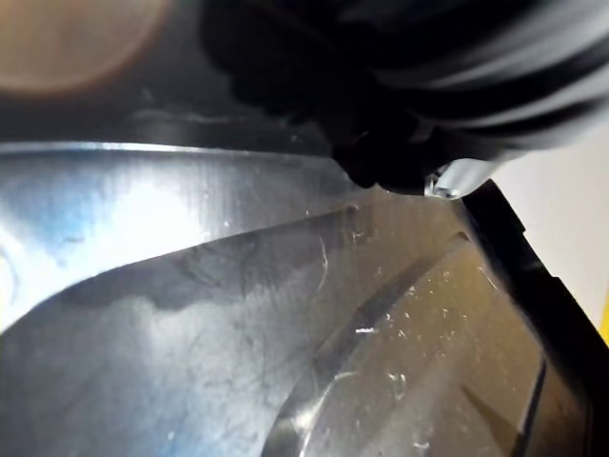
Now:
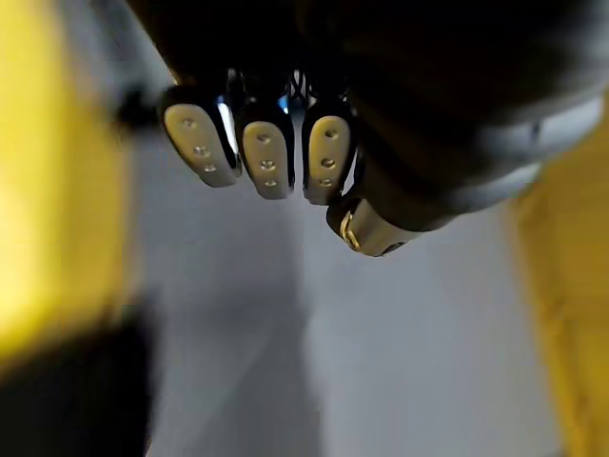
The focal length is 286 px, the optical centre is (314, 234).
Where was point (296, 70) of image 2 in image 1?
on the gripper
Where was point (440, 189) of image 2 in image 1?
on the gripper
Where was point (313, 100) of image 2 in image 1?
on the gripper
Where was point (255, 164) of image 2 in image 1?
moved
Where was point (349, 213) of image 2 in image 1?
on the gripper
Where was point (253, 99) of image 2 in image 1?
moved
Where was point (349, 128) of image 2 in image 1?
on the gripper
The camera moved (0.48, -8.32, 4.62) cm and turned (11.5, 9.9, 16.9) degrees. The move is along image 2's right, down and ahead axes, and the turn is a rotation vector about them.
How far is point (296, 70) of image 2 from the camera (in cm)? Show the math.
Match in image 1: it moves with the camera, so can't triangulate
Depth ≈ 8.3 cm
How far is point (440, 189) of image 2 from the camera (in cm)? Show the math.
Match in image 1: it moves with the camera, so can't triangulate
Depth ≈ 6.8 cm
